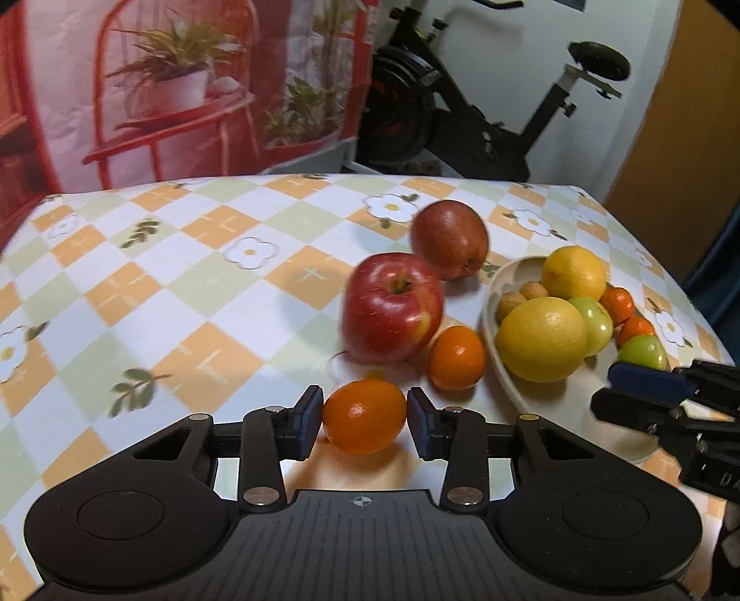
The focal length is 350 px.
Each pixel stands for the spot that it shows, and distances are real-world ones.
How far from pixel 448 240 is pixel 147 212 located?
0.293 metres

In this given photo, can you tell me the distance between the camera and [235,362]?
20.4cm

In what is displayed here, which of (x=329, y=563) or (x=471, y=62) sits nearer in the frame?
(x=329, y=563)

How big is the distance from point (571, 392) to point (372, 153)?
4.272 feet

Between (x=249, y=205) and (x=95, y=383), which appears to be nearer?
(x=95, y=383)

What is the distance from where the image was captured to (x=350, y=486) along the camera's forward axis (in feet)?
0.538

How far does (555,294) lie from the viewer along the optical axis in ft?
0.818

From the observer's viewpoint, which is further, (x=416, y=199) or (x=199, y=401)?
(x=416, y=199)

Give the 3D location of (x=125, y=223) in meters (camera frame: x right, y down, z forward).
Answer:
(-0.240, -0.091, 0.282)

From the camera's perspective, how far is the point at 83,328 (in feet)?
0.646

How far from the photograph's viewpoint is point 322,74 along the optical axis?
855mm

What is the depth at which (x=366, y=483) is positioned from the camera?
16.6cm

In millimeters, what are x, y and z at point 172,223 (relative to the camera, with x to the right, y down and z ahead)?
(-182, -85, 288)

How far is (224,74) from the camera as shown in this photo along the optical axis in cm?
60.9

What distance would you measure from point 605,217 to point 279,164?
874 millimetres

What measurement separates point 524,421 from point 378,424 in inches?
2.67

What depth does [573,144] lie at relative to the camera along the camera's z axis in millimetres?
1063

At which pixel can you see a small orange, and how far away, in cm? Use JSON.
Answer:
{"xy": [363, 422], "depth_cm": 14.2}

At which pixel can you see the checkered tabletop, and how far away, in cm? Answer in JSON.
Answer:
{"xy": [185, 296], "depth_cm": 23.2}
